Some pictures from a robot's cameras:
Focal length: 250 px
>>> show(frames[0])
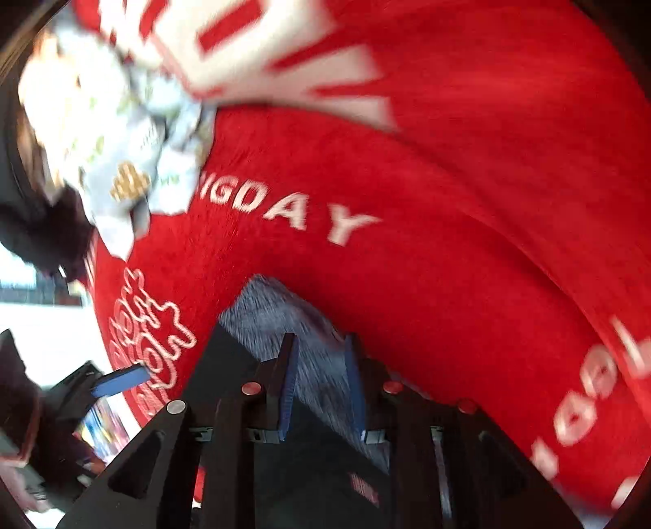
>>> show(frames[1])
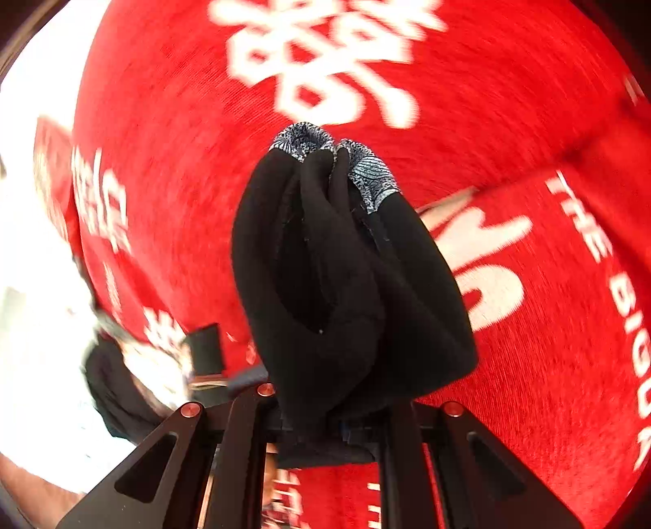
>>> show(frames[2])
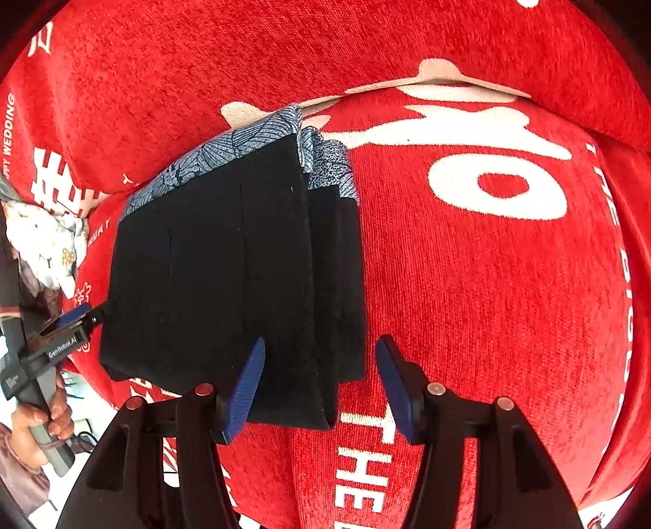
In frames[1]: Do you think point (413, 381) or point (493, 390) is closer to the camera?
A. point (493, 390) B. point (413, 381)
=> B
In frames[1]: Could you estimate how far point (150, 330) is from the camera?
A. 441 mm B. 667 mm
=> B
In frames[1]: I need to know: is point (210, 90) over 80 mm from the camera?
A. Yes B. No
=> A
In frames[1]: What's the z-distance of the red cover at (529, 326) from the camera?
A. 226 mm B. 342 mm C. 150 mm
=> C
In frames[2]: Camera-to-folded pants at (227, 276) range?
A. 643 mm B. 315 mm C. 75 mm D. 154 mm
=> D
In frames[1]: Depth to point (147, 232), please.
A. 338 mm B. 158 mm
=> A
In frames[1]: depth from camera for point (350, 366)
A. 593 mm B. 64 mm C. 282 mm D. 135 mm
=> B
